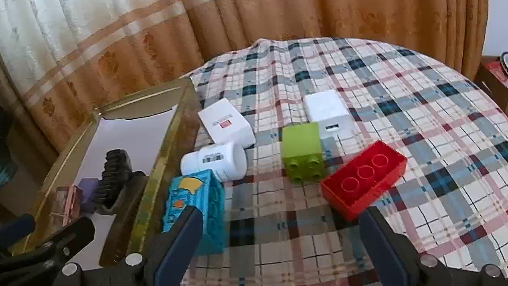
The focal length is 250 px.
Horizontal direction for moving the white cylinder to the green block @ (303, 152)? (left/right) right
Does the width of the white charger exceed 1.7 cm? Yep.
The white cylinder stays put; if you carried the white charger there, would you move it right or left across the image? left
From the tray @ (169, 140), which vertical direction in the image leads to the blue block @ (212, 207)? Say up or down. down
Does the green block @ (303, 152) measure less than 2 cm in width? Nope.
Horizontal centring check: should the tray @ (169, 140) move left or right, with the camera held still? right
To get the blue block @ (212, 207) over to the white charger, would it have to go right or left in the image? right
